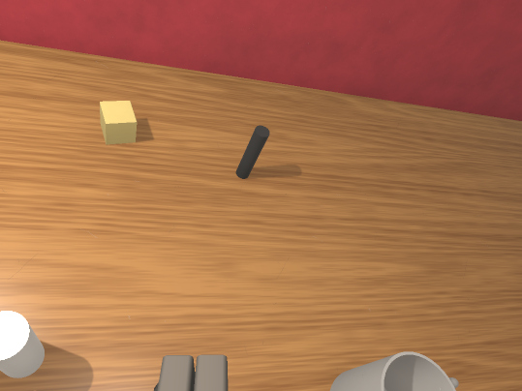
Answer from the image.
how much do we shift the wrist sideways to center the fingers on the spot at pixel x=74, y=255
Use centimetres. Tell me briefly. 16.9 cm left or so.
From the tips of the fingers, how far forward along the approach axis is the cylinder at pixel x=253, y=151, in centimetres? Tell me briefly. 41.6 cm or so.
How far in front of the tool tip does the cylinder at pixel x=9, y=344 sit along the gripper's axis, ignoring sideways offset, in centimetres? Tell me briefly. That'd be 12.8 cm.
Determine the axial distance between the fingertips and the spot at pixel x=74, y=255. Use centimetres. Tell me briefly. Roughly 27.4 cm ahead of the tips.
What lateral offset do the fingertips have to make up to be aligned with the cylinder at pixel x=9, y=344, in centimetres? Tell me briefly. It's 16.4 cm left.
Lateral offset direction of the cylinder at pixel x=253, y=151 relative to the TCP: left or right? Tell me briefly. From what I can see, right.
